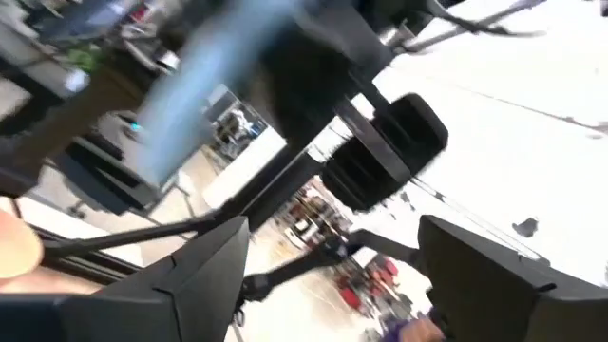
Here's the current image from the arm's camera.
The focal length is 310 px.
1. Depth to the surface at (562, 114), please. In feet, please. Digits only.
10.1
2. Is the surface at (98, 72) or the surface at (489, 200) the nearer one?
surface at (98, 72)
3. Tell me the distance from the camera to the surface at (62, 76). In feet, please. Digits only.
2.9
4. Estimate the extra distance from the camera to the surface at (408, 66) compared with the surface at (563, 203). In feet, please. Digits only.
2.3
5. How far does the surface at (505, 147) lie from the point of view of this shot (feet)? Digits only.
10.9
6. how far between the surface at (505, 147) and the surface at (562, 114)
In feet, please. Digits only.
1.9
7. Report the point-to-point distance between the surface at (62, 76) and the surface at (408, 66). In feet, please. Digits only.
12.0
